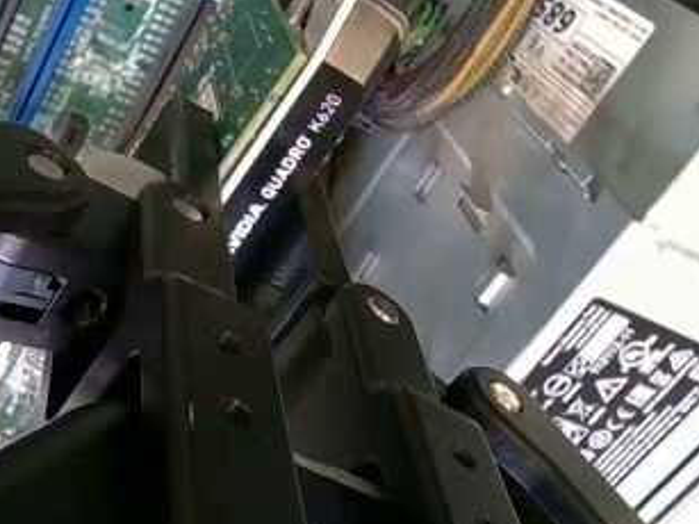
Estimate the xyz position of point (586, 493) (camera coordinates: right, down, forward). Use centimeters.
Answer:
(2.8, 2.7, 11.5)

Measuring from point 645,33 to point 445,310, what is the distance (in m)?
0.092

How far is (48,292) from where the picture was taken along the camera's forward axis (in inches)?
4.21

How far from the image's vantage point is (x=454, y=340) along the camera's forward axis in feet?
0.862

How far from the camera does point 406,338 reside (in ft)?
0.421

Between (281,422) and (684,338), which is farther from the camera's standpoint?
(684,338)

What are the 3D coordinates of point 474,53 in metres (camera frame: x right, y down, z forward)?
(0.034, -0.059, 0.259)

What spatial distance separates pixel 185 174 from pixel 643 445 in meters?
0.182

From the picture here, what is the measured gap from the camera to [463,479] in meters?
0.095

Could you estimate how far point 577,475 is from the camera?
0.118m

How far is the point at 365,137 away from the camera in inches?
13.66

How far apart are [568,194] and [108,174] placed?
0.493ft

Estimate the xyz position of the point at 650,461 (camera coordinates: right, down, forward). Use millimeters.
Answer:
(81, 54, 268)

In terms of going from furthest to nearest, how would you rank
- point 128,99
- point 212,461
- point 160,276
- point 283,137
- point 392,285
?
point 128,99 > point 392,285 > point 283,137 > point 160,276 > point 212,461

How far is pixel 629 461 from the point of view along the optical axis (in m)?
0.267

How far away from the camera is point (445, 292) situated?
275 mm

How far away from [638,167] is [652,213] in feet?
0.043

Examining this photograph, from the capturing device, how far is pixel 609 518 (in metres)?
0.112

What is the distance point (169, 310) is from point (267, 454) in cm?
2.0

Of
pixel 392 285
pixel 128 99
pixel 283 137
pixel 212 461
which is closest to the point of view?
pixel 212 461

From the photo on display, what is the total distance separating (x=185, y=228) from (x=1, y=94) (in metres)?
0.231

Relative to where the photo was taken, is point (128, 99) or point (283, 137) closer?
point (283, 137)

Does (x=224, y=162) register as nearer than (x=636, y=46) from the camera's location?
Yes
